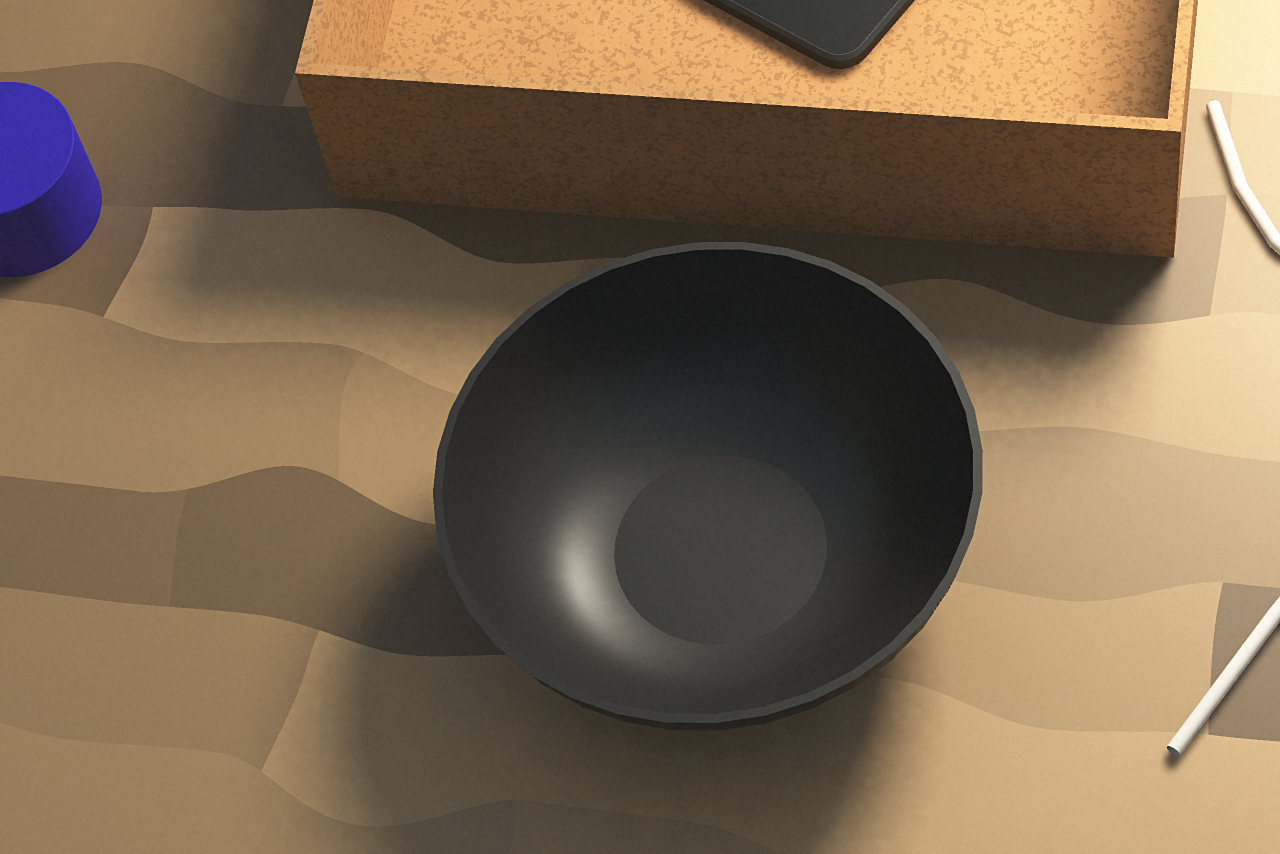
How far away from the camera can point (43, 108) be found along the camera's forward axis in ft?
3.790

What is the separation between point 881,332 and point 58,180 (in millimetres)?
299

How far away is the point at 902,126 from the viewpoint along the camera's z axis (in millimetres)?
1076

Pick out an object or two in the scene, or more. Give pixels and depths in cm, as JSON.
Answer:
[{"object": "bowl", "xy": [708, 485], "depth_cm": 108.8}]

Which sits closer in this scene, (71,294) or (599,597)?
(599,597)

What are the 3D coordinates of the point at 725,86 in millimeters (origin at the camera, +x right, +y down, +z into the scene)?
(31, -123, 1172)

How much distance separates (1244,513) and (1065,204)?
0.403 feet

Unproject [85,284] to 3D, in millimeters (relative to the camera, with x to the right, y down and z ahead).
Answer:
(-199, -51, 1163)

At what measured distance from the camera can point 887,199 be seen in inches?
43.91

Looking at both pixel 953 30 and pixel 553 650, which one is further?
pixel 953 30

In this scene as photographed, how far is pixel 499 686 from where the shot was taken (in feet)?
3.489

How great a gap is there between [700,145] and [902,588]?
0.567ft

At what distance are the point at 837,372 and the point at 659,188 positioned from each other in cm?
10.1

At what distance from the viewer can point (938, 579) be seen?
3.351 feet

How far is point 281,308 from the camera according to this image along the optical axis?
114.9cm

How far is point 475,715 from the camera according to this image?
105.9cm

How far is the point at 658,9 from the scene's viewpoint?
1193 millimetres

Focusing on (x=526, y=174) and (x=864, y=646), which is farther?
(x=526, y=174)
